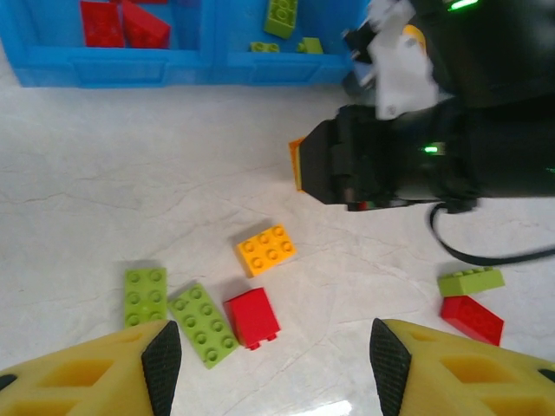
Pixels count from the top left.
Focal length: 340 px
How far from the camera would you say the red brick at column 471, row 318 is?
35.8 cm
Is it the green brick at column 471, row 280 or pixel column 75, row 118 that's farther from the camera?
the green brick at column 471, row 280
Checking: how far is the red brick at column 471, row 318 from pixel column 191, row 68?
37.6 cm
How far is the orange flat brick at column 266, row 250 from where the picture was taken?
30.6 cm
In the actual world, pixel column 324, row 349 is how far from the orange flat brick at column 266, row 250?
11.0 cm
